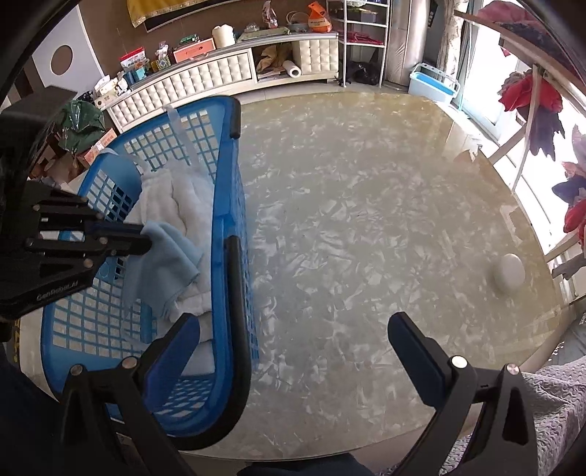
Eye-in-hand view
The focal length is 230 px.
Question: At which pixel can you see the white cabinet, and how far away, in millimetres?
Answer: <205, 80>, 1122 millimetres

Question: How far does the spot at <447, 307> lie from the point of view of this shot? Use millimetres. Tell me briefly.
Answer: Looks like 209 millimetres.

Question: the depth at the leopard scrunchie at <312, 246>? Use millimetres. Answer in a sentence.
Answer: I can't find the leopard scrunchie in this picture.

